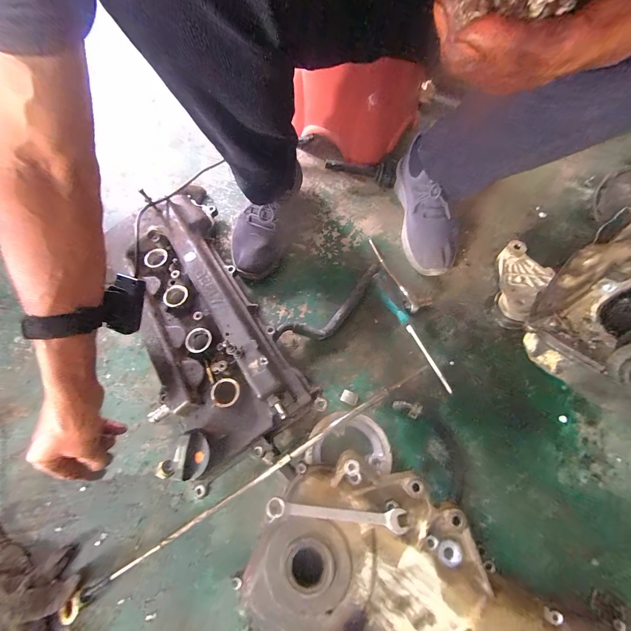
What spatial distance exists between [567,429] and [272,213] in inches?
22.80

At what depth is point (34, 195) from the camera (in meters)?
0.231

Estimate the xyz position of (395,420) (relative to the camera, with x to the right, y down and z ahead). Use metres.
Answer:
(0.128, 0.167, 0.442)

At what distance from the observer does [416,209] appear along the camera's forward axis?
0.496 metres

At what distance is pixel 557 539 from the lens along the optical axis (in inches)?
14.44

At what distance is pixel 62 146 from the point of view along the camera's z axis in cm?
22.0

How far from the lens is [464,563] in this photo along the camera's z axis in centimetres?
32.8

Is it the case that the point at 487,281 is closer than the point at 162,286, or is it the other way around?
the point at 162,286

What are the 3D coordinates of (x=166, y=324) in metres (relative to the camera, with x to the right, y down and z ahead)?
(-0.223, 0.014, 0.416)

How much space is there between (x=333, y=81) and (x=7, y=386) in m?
0.739

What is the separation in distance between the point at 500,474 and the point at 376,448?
189mm

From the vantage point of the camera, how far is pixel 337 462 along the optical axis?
1.178ft

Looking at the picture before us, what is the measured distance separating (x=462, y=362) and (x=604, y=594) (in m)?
0.299

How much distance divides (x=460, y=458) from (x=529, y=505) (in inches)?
4.11

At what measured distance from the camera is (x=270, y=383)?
34.7 centimetres

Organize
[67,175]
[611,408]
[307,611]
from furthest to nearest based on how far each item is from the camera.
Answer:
[611,408]
[307,611]
[67,175]

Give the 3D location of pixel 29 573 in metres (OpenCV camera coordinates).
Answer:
(-0.374, 0.337, 0.363)

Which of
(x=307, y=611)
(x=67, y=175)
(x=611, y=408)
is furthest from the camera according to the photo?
(x=611, y=408)

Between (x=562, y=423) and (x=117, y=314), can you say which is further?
(x=562, y=423)

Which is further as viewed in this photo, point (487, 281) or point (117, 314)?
point (487, 281)

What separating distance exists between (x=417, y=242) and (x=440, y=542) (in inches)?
17.32

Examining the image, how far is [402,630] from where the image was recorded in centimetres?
30.7

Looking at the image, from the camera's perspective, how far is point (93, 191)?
26.9cm
